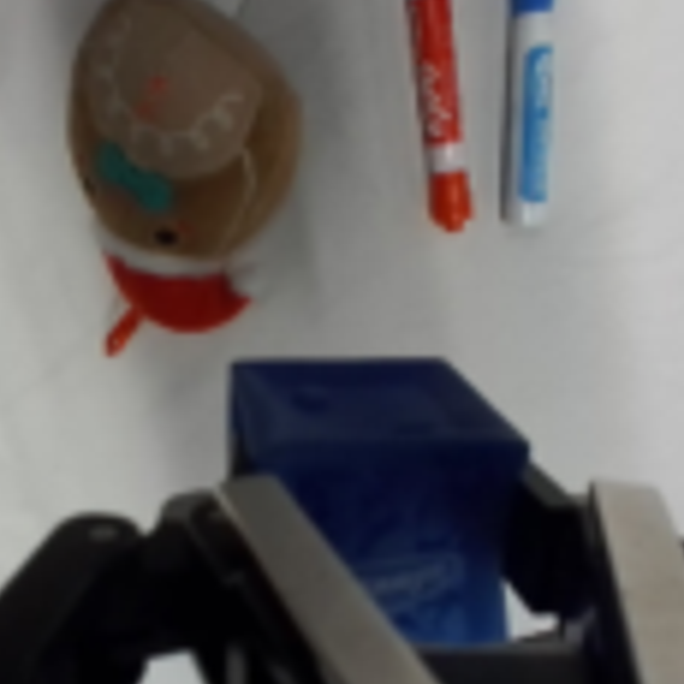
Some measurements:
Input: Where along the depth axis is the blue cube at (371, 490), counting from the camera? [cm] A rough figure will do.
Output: 13 cm
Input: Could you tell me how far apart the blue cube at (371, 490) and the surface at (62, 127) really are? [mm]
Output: 267 mm
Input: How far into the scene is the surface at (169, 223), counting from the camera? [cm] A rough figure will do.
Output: 28 cm
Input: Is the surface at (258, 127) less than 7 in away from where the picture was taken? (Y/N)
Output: N
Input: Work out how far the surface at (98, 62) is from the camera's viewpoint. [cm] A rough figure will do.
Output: 26 cm
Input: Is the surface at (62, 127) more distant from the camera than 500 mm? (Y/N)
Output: N
